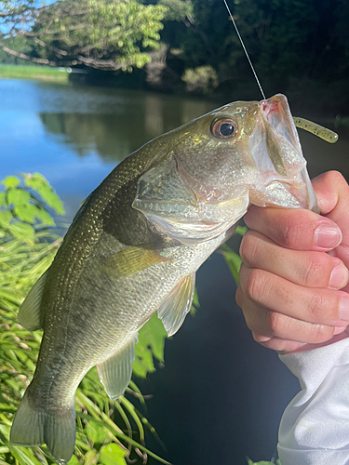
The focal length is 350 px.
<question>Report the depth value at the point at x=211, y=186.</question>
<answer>22.9 centimeters</answer>
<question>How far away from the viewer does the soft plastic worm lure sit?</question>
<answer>19.8 centimeters</answer>
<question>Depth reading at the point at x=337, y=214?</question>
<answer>26.5 centimeters</answer>
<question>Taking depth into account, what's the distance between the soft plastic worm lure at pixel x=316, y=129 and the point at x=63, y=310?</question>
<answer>21.2 centimeters</answer>
